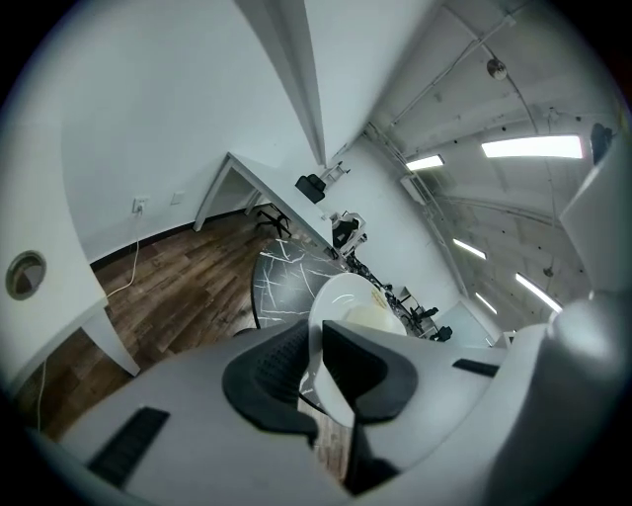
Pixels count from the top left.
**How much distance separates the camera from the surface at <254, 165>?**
107.0 cm

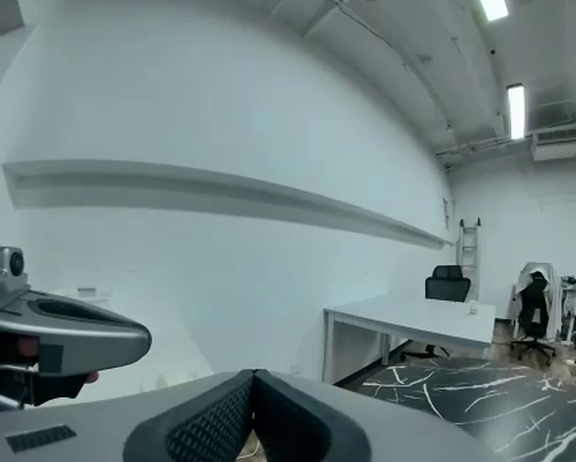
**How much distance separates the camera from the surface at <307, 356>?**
122.9 cm

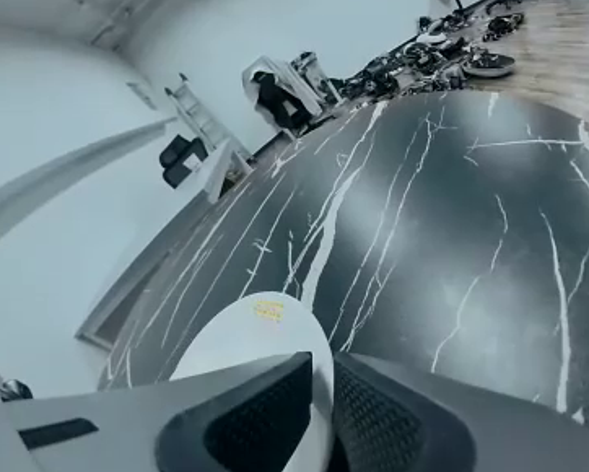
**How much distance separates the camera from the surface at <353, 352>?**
13.4 cm

